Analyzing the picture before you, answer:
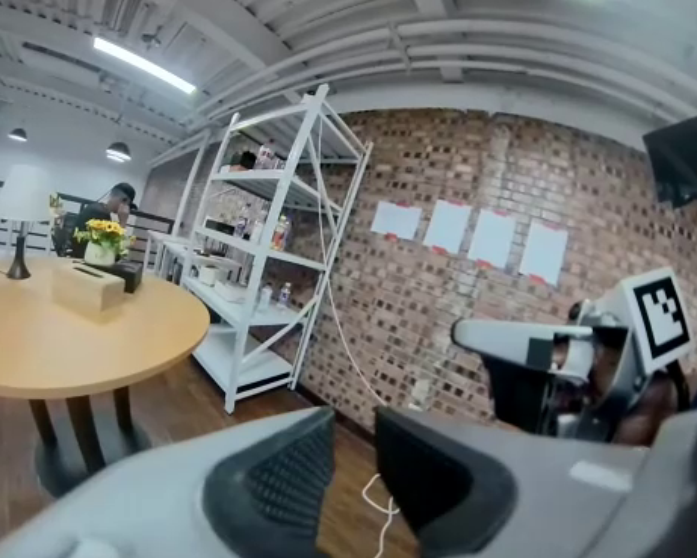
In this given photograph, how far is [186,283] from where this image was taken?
1.517 metres

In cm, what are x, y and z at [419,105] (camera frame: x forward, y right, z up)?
(142.9, 51.4, 127.3)

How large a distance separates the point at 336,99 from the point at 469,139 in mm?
1313

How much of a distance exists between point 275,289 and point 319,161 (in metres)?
1.108

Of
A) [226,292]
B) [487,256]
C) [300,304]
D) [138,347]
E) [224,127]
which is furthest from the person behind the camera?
[224,127]

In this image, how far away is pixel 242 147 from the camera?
2.592m

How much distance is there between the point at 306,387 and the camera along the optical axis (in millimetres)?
1571

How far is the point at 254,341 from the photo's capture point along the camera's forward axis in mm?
1847

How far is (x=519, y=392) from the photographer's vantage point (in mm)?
151

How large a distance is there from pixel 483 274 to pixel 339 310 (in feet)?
2.982

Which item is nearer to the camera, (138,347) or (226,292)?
(138,347)

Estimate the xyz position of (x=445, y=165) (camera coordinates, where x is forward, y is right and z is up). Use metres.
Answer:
(1.306, 0.600, 0.714)

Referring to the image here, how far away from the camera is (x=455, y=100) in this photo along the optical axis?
1.293 meters

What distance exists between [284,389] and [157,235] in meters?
2.532

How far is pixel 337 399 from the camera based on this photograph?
1.434 metres

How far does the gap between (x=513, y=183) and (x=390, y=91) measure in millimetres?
1219

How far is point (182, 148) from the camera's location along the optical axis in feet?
12.050

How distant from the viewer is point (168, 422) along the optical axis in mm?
860

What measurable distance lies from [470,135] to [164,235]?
11.397ft

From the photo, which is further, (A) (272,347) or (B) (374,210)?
(A) (272,347)

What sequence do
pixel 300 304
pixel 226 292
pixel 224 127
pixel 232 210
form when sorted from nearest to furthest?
pixel 226 292, pixel 300 304, pixel 232 210, pixel 224 127

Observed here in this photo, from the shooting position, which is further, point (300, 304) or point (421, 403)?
point (300, 304)

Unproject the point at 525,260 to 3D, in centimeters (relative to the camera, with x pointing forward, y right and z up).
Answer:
(103.4, 92.6, 11.0)
